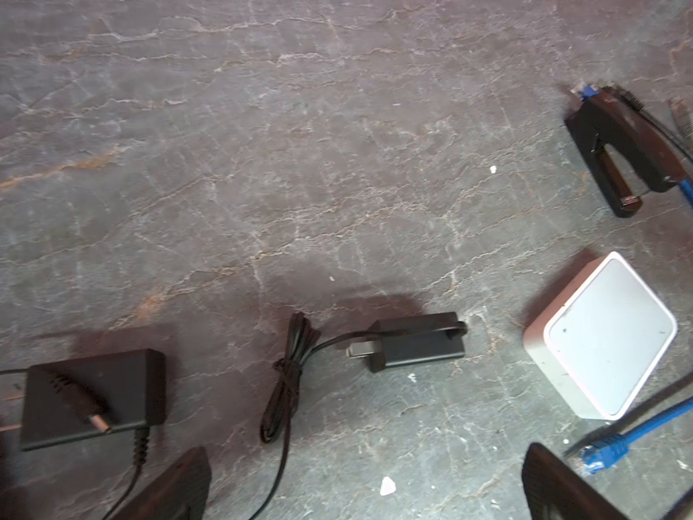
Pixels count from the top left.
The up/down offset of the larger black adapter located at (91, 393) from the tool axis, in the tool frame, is 0.8 inches down.
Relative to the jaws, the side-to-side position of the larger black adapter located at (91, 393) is 4.9 inches to the left.
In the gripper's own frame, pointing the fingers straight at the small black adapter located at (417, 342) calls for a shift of 1.2 inches to the right and 0.9 inches down.
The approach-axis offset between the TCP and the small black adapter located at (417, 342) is 3.4 inches.
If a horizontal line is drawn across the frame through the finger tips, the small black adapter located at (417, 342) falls above it.
